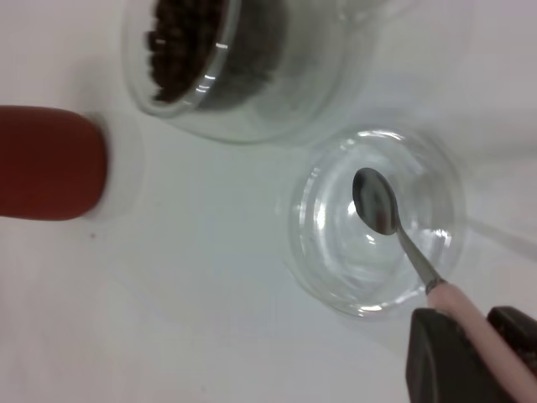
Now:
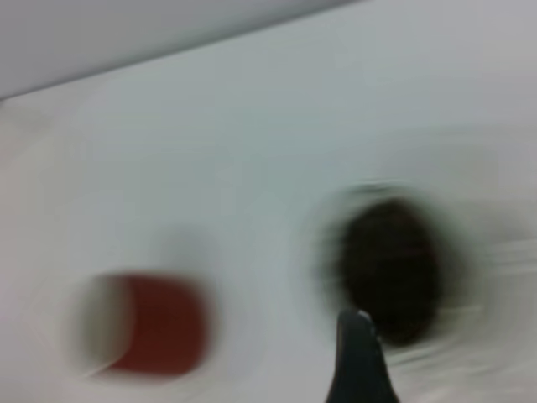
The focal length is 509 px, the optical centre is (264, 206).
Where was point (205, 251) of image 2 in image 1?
[111, 82]
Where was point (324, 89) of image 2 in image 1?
out of view
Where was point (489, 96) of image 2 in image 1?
out of view
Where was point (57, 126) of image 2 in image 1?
out of view
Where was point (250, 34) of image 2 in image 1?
out of view
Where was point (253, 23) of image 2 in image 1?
out of view
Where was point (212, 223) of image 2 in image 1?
[113, 51]
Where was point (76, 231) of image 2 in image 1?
[13, 94]
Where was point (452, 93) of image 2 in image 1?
out of view
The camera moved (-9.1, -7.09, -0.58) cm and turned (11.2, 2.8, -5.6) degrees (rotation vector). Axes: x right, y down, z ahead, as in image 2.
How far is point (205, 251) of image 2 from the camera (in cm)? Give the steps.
Same point in image 1: (111, 82)
Lens distortion: small
With the camera's turn undone = (111, 82) rotated by (-11.2, -2.8, 5.6) degrees = (96, 167)
Disparity in x = 96 - 205 = -109 px
Pixels from centre = 96 - 264 = -168 px
Depth = (focal length * move right - pixels from centre * move ahead) / disparity = (509 * (-9.1) - (-168) * (-0.58)) / (-109) = (-4631.9 - 97.44) / (-109) = -4729.34 / (-109) = 43.4 cm
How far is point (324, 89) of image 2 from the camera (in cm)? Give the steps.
Same point in image 1: out of view, so can't triangulate
Depth ~ 37.7 cm
